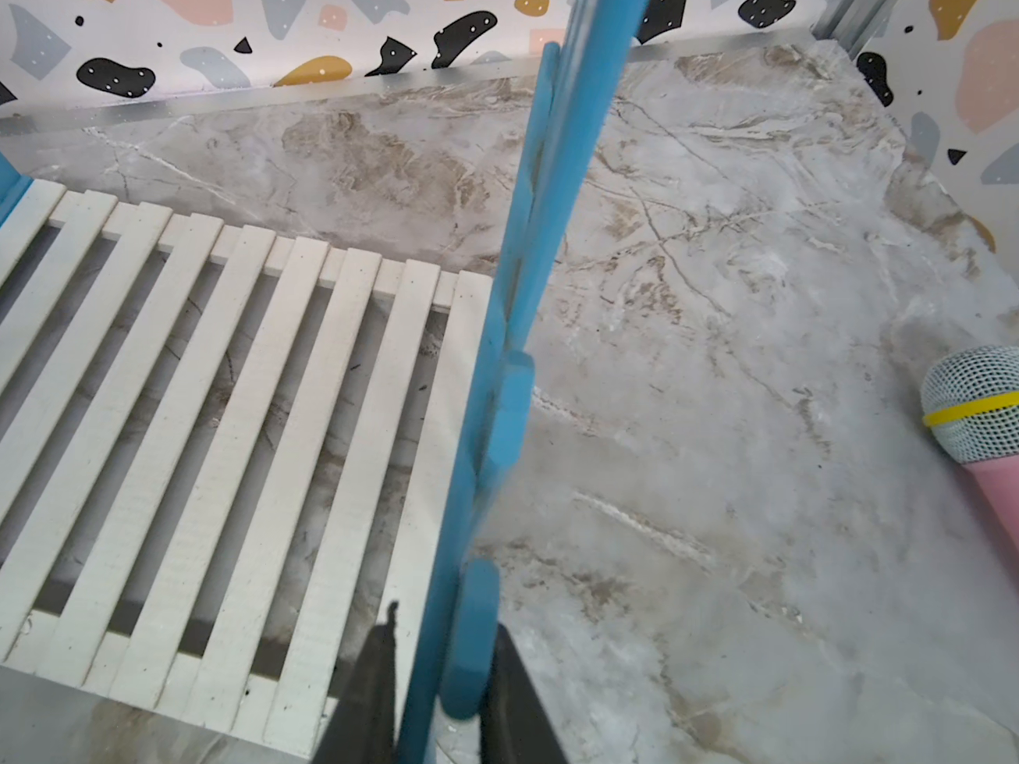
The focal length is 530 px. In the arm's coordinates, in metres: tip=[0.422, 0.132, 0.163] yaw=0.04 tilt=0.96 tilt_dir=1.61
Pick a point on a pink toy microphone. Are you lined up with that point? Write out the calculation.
Pink toy microphone: at (998, 400)
Where the gripper would land if lowered vertically: (442, 652)
Error right in the picture ≈ 0.246 m
Error up in the picture ≈ 0.093 m
Picture right, in the arm's axes = (cos(yaw), sin(yaw)) = (cos(0.04), sin(0.04)) = (0.999, 0.040)
Picture up, in the arm's axes = (-sin(yaw), cos(yaw)) = (-0.040, 0.999)
Move = error right × picture right + error up × picture up = 0.246 × (0.999, 0.040) + 0.093 × (-0.040, 0.999) = (0.242, 0.103) m
Target = tip + move = (0.422, 0.132) + (0.242, 0.103) = (0.664, 0.235) m
Distance to move = √(0.242² + 0.103²) = 0.263 m
Lined up (within 0.02 m)? 0.263 ≥ 0.02, so no
